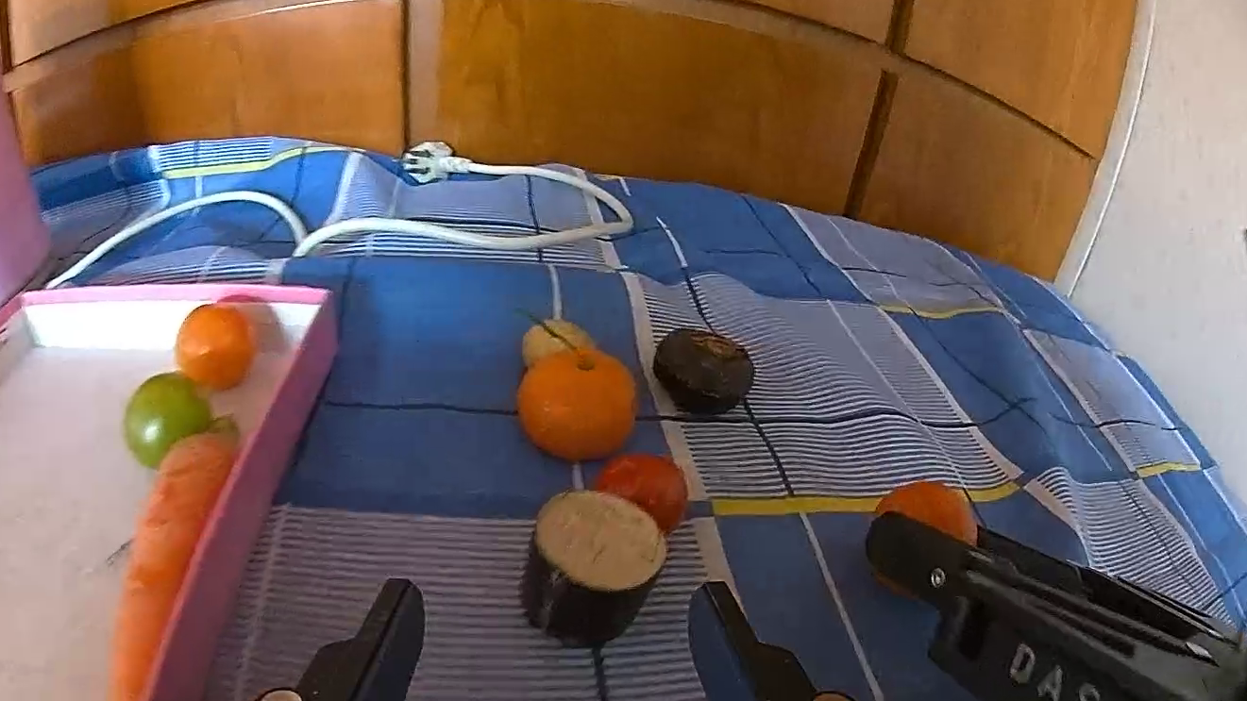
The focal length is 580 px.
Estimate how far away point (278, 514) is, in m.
0.166
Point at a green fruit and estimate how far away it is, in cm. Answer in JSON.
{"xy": [168, 408], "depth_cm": 15.3}
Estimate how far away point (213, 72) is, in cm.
31.8
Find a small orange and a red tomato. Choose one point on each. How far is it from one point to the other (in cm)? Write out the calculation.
Small orange: pixel (577, 400), depth ≈ 18.6 cm
Red tomato: pixel (650, 481), depth ≈ 16.6 cm
Offset across the image ≈ 3.2 cm
Depth offset = 18.6 − 16.6 = 2.0 cm
Distance = √(offset across the image² + depth offset²) = √(3.2² + 2.0²) = 3.8 cm
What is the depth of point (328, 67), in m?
0.338
